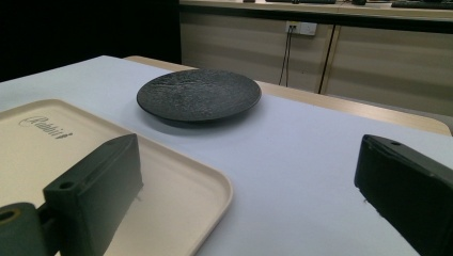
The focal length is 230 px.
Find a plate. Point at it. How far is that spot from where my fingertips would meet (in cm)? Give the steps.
Where the fingertips would meet: pixel (244, 145), depth ≈ 11.2 cm
Plate: pixel (198, 95), depth ≈ 41.8 cm
Forward = object depth − fingertip depth = 41.8 − 11.2 = 30.6 cm
Right of the fingertips ≈ -5.8 cm
Down from the fingertips ≈ -6.8 cm
Distance = √(forward² + right² + down²) = √(30.6² + (-5.8)² + (-6.8)²) = 31.9 cm
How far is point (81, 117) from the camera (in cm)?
35.1
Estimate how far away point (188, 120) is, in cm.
33.4
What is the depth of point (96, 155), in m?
0.07
